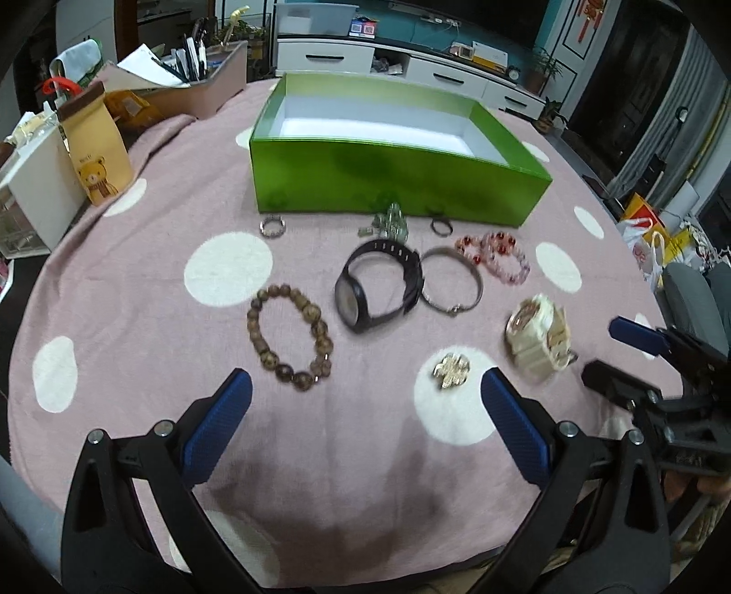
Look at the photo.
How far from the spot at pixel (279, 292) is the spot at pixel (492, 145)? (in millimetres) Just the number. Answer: 320
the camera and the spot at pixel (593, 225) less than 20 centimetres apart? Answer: No
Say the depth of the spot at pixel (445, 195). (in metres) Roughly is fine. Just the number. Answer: 0.23
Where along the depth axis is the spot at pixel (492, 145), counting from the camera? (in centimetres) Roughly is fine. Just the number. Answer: 31
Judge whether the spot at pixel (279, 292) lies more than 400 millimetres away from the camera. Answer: No
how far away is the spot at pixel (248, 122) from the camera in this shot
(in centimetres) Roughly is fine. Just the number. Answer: 32
